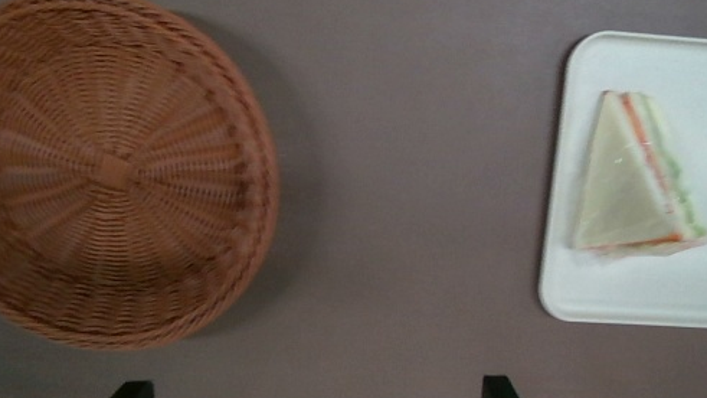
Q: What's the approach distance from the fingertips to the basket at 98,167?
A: Approximately 33.2 centimetres.
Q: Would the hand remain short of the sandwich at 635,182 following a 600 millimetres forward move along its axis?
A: no
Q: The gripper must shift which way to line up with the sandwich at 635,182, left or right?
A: Right for the sandwich at 635,182.
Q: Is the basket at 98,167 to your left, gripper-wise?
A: yes
